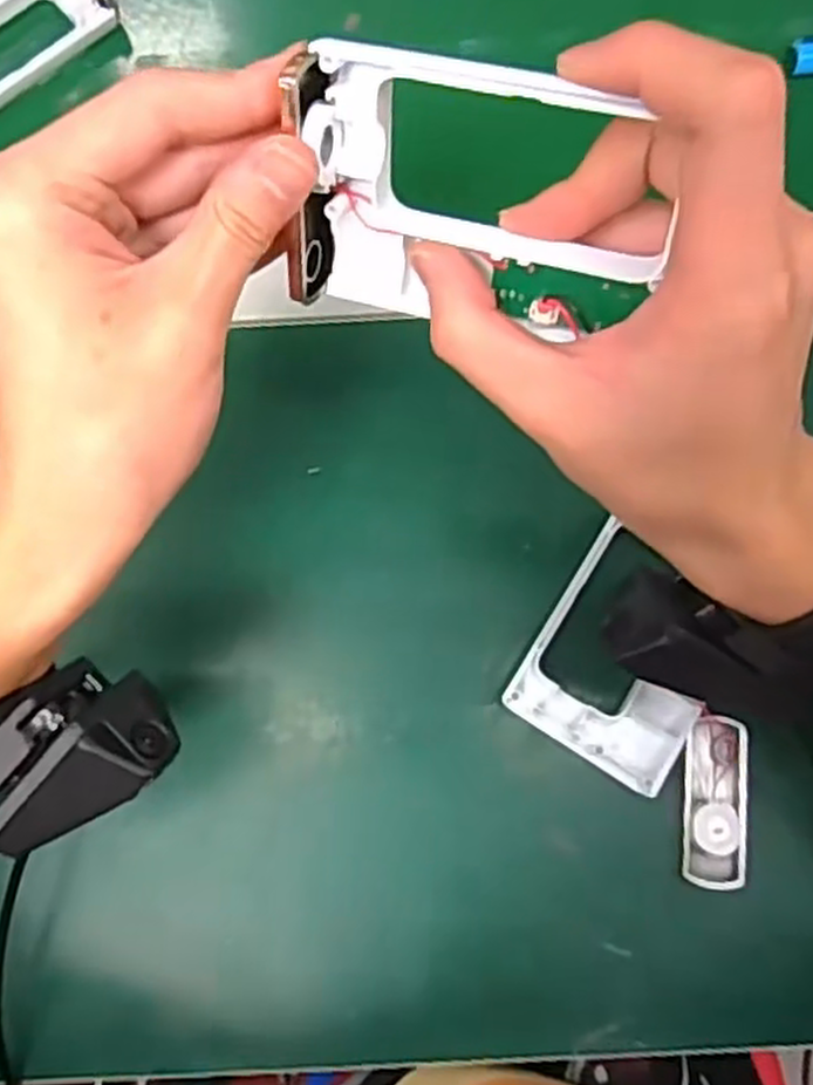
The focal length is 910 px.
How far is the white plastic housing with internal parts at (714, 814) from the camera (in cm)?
35.0
